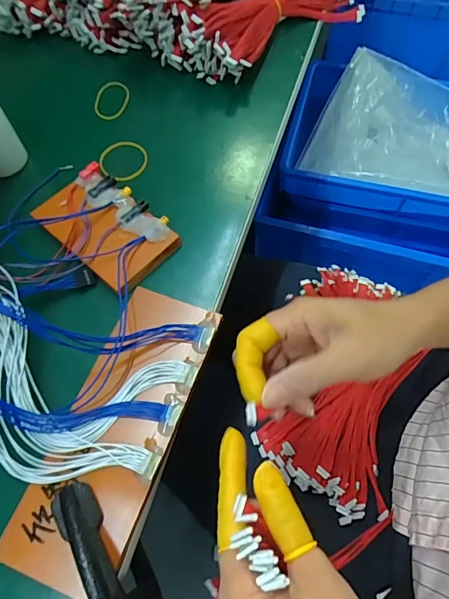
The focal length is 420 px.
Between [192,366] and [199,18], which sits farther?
[199,18]

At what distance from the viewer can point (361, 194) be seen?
0.70m

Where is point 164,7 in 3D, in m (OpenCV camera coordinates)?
(-0.062, -0.302, 0.430)

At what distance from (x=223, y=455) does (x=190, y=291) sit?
0.13 meters

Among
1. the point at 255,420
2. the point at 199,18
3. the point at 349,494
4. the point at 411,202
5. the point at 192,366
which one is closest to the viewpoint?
the point at 255,420

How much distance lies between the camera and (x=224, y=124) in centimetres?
43.4

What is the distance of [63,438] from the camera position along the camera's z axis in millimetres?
278

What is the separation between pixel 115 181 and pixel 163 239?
0.259 feet

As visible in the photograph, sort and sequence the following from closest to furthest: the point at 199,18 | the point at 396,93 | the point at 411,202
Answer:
the point at 199,18, the point at 411,202, the point at 396,93

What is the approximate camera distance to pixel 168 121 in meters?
0.44

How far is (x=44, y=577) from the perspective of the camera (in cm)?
24.4

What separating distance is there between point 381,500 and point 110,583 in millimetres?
244

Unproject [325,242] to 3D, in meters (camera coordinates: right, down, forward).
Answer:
(0.175, -0.098, 0.719)

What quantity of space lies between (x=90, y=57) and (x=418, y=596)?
59.9 centimetres

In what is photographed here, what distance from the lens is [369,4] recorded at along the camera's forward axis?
0.99 meters

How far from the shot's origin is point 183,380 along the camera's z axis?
0.29 m

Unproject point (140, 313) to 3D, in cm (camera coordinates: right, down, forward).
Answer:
(-6.9, 1.2, 34.2)

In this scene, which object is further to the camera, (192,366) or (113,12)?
(113,12)

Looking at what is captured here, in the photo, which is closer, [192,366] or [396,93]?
[192,366]

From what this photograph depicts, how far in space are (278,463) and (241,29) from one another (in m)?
0.44

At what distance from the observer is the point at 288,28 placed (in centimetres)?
48.4

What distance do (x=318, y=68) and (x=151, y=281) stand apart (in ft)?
2.14

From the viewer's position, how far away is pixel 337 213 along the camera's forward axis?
0.77 meters
